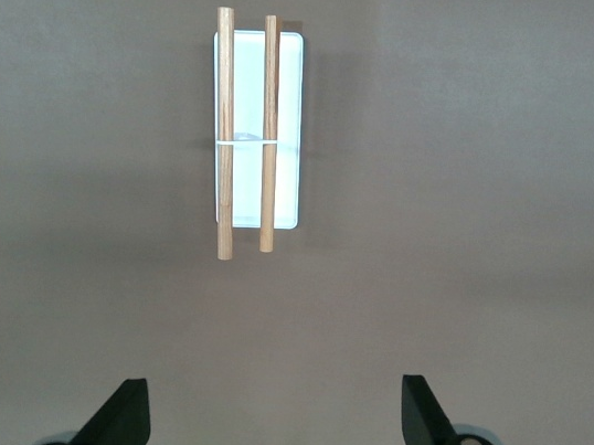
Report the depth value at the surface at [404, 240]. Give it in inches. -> about 22.3in
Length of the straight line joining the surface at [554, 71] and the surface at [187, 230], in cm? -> about 50.3cm
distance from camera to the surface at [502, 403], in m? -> about 0.627m
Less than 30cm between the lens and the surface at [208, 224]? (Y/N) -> N
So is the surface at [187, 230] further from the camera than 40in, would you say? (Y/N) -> N
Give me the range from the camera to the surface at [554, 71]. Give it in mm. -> about 514mm
